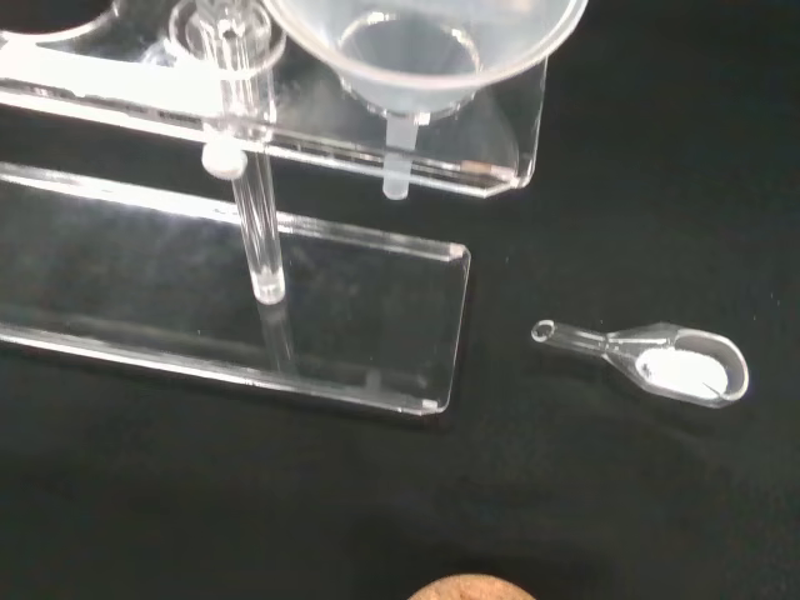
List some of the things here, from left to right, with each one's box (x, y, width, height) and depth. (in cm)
clear acrylic rack: [0, 0, 586, 416], 38.9 cm
glass weighing scoop: [265, 0, 323, 199], 23.8 cm
glass weighing scoop: [531, 320, 218, 88], 38.6 cm
white powder: [636, 349, 93, 51], 38.5 cm

